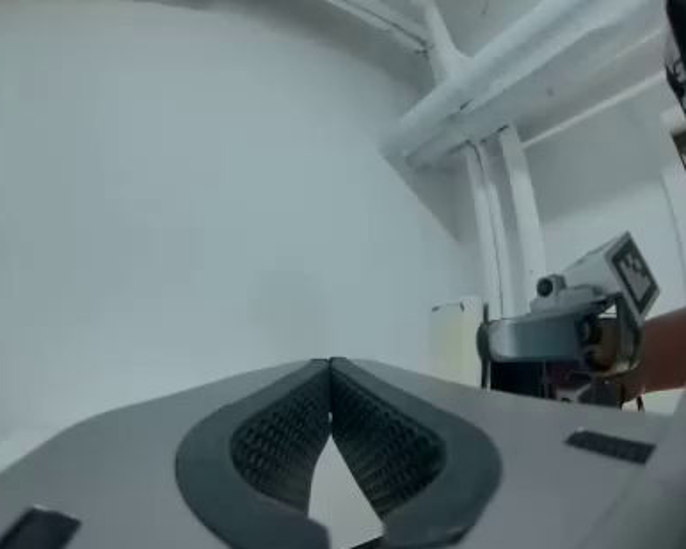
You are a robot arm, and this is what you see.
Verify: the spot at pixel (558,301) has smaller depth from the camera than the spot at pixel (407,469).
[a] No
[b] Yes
a
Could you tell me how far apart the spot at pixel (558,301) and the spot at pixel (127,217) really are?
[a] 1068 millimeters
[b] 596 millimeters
a
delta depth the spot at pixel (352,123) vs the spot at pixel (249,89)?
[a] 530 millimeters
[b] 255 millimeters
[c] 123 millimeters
b
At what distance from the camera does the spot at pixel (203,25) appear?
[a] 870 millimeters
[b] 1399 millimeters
a
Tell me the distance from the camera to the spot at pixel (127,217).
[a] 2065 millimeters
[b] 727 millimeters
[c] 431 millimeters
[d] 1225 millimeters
b
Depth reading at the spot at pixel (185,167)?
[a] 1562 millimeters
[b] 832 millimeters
b
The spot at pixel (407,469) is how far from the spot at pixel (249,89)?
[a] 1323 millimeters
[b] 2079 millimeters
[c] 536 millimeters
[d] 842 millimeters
a
